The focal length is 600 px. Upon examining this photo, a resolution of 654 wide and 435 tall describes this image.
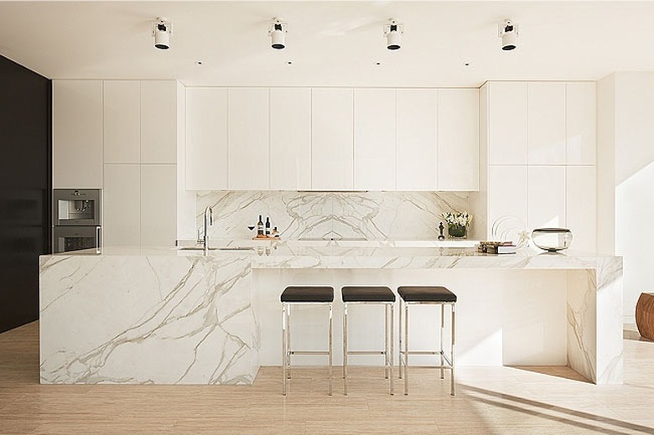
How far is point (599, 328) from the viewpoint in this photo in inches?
156

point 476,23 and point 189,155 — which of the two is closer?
point 476,23

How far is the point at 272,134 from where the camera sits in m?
6.49

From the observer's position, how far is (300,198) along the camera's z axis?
276 inches

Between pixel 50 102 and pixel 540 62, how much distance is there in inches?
197

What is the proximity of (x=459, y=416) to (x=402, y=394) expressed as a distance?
1.65ft

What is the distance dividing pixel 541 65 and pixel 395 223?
239 centimetres

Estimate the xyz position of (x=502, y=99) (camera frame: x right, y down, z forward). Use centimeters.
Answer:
(184, -124, 625)

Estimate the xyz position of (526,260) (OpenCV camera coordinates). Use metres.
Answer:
(1.31, 0.28, 3.89)

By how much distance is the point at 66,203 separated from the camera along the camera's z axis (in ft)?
20.9

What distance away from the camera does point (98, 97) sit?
625 centimetres

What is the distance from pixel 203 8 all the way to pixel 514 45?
87.9 inches

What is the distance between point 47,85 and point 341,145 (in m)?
3.19

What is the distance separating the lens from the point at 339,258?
384 cm

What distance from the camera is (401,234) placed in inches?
277

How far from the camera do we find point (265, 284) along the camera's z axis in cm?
430

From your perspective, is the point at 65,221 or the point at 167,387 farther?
the point at 65,221

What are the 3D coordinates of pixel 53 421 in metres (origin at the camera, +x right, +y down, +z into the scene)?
(-1.52, 1.13, 3.30)

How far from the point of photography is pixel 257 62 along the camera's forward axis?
18.1 feet

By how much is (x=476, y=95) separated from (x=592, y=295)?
3.15 m

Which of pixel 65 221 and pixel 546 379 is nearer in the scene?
pixel 546 379
